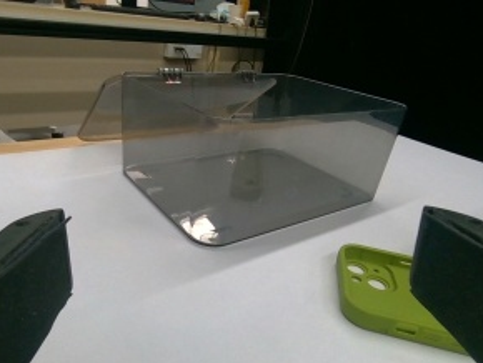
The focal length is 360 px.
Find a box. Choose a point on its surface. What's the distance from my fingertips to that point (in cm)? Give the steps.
Where the fingertips would meet: at (233, 223), depth ≈ 11.4 cm
Box: at (265, 159), depth ≈ 25.5 cm
Forward = object depth − fingertip depth = 25.5 − 11.4 = 14.1 cm
Right of the fingertips ≈ 3.5 cm
Down from the fingertips ≈ -3.6 cm
Distance = √(forward² + right² + down²) = √(14.1² + 3.5² + (-3.6)²) = 15.0 cm
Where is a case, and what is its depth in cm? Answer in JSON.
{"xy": [383, 288], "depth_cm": 24.6}
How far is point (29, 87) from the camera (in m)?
1.326
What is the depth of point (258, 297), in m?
0.228
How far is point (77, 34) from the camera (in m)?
1.044
